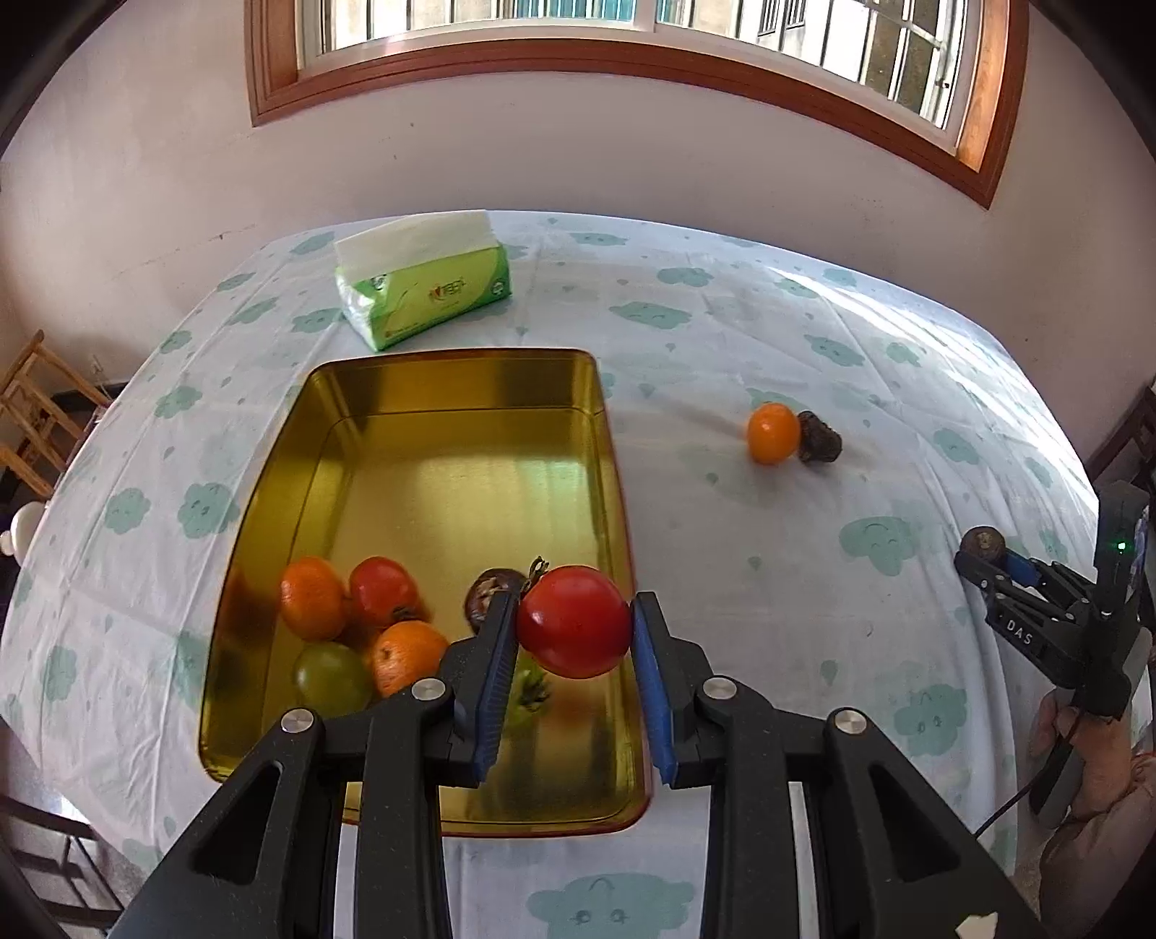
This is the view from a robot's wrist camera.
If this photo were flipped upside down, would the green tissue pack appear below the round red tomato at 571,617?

yes

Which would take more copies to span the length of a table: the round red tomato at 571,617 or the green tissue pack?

the round red tomato

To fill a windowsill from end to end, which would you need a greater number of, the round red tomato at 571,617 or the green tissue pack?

the round red tomato

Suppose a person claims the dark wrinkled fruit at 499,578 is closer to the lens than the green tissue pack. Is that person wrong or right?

right

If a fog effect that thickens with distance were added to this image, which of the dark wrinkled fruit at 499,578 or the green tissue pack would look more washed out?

the green tissue pack

